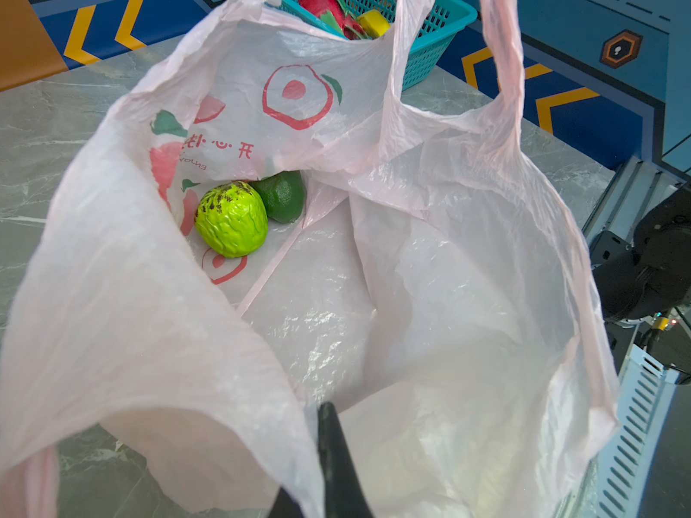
The image puts the green fruit at (232, 219) at a depth of 266 mm.
The image puts the spot at (276, 54) at a depth of 202 mm.
The segment joining the spot at (268, 286) and the green fruit at (232, 219) has a length of 79 mm.
Of the spot at (472, 53) and the spot at (651, 176), the camera is closer to the spot at (651, 176).
